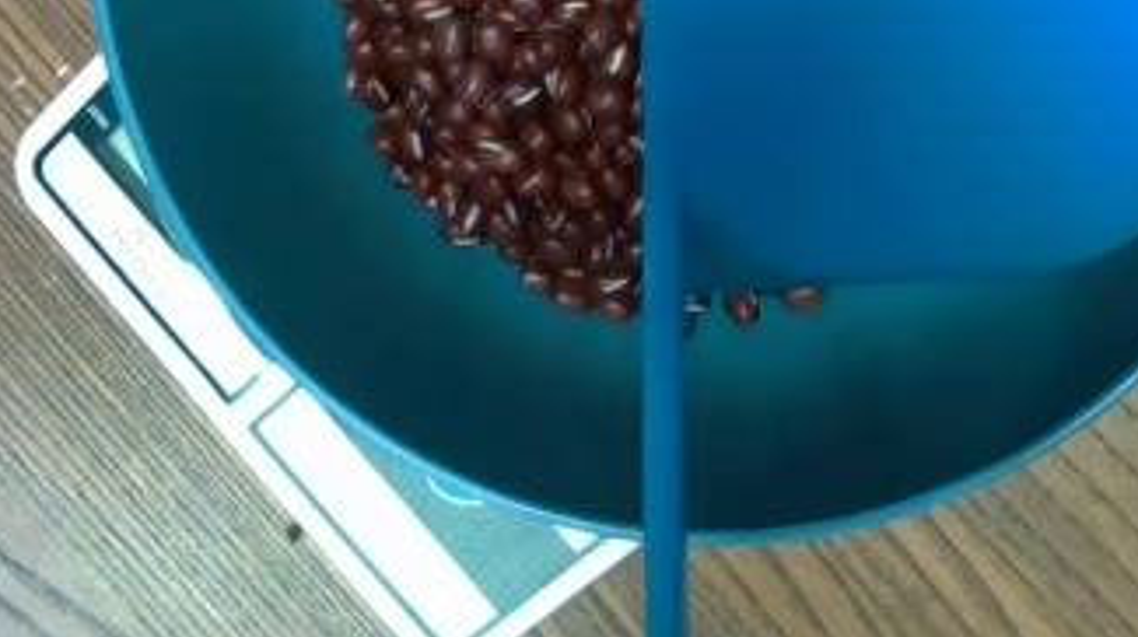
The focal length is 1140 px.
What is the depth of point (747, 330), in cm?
21.1
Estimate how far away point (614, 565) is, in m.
0.242
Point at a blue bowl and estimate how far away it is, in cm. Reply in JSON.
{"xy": [887, 400], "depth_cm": 18.4}
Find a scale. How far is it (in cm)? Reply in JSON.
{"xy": [467, 568], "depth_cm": 24.5}
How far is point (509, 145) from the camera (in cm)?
19.3
